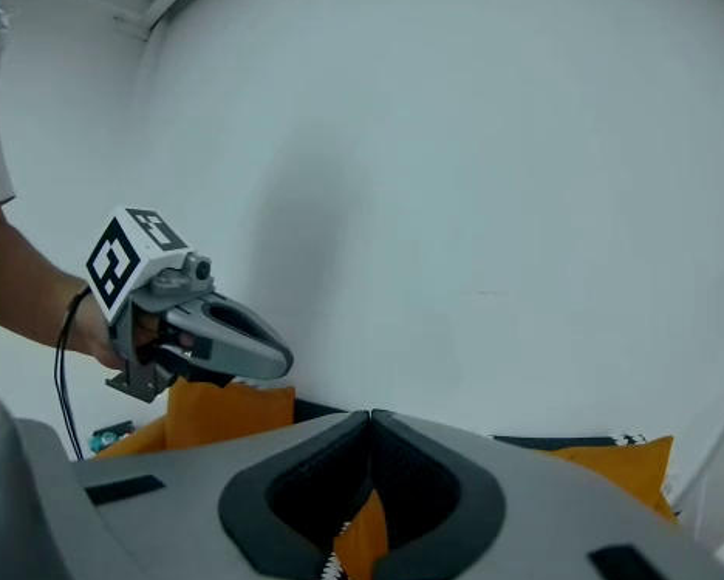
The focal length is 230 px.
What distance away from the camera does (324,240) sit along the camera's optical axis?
0.59 m

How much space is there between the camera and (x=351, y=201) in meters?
0.55

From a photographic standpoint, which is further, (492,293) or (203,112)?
(203,112)

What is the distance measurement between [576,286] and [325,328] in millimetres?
617

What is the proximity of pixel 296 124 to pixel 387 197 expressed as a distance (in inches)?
13.86

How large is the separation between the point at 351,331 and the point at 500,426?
459mm

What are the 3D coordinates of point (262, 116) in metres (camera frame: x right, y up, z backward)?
(-0.311, 0.536, -0.600)

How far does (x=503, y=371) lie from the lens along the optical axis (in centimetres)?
47.3

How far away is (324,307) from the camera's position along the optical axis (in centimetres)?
62.3

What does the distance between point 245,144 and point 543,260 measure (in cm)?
88.2

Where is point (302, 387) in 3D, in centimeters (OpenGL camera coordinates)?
(-19.0, -30.9, -69.9)

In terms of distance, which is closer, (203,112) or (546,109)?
(546,109)

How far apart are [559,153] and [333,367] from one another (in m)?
0.76

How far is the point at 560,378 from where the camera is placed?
1.383 ft

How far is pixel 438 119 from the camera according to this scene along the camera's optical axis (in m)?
0.44

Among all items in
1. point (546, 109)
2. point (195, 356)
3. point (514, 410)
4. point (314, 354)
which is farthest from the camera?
point (314, 354)

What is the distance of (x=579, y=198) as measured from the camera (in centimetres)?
36.0

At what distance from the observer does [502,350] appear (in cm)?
46.9

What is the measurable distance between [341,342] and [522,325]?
17.62 inches

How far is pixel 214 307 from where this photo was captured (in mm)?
205

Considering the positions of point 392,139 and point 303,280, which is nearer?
point 392,139

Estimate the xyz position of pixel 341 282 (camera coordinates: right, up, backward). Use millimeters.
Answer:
(-53, 20, -591)

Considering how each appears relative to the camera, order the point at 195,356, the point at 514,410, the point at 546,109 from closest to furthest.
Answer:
the point at 195,356
the point at 546,109
the point at 514,410
